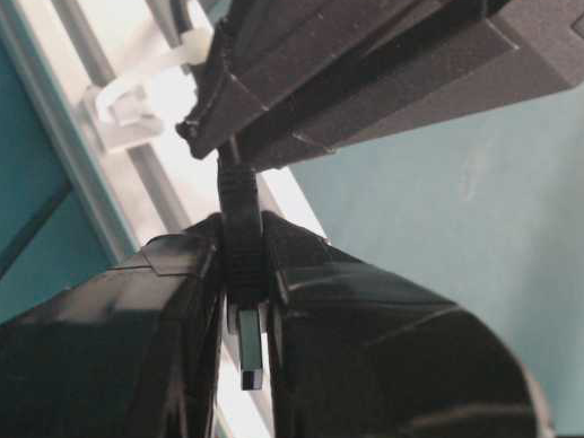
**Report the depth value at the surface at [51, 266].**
220 millimetres

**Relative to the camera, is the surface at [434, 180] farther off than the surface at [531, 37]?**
yes

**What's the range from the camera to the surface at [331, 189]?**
271 millimetres

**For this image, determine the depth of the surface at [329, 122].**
126 millimetres

